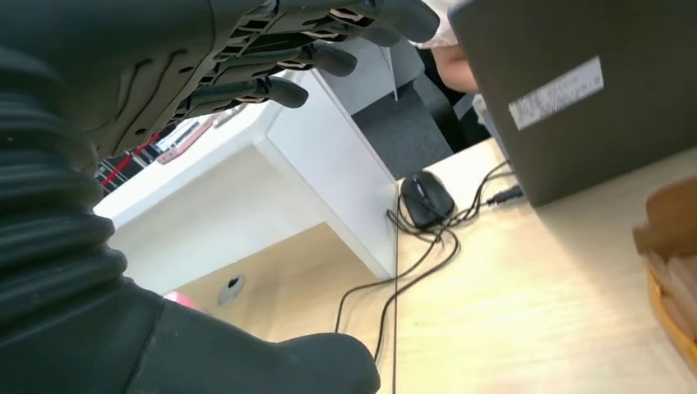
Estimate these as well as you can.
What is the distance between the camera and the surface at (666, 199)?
0.180 m
